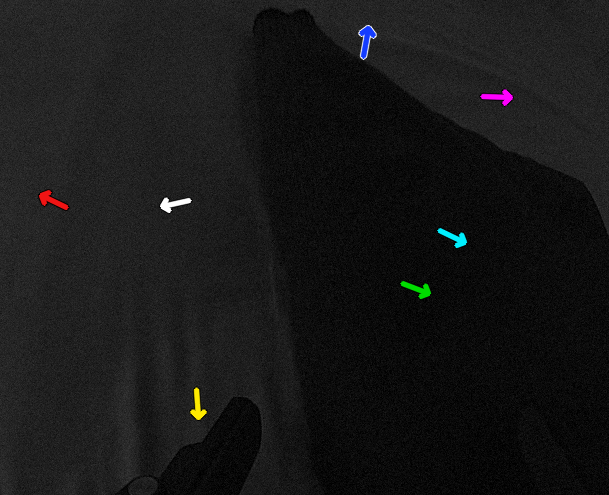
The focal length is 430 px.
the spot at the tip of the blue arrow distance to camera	31 cm
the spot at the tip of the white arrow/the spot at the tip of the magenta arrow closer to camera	the spot at the tip of the white arrow
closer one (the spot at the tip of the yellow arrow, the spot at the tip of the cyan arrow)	the spot at the tip of the yellow arrow
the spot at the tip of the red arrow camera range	13 cm
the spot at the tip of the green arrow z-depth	15 cm
